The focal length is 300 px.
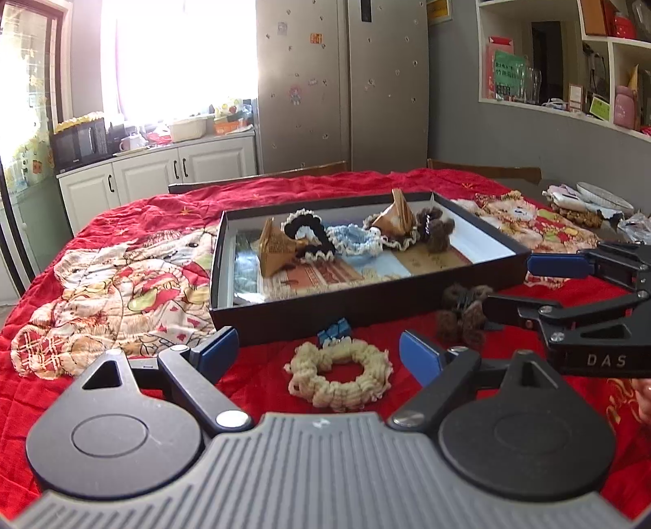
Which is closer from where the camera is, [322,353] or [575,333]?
[575,333]

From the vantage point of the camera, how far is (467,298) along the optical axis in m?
0.227

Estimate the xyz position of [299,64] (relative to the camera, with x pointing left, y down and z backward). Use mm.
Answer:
(105, -898, -1199)

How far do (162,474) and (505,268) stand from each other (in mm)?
309

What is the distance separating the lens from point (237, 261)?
1.102 feet

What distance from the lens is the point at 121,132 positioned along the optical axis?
154.6cm

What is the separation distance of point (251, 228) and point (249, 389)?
0.819 feet

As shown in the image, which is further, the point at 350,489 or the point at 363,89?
the point at 363,89

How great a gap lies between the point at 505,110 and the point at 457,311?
4.173 feet

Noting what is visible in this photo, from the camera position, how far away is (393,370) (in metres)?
0.206

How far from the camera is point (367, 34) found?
3.894 ft

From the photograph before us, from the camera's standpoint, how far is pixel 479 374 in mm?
84

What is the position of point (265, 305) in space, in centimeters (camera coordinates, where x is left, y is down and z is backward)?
(4.1, 3.4, -21.5)

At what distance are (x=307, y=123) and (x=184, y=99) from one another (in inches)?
43.97

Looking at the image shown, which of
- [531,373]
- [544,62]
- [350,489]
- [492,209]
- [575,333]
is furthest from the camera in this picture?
[544,62]

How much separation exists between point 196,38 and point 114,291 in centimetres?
215.3

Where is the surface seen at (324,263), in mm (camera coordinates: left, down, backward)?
(-2, 6, -330)

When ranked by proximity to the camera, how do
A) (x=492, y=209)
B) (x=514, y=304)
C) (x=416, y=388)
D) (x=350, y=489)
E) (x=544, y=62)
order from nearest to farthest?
(x=350, y=489)
(x=514, y=304)
(x=416, y=388)
(x=492, y=209)
(x=544, y=62)

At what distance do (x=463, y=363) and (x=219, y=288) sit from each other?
22.6 centimetres

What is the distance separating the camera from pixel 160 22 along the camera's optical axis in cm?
144.3

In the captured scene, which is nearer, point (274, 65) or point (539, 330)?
point (539, 330)

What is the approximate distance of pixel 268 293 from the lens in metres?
0.283

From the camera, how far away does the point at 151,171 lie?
155.3cm
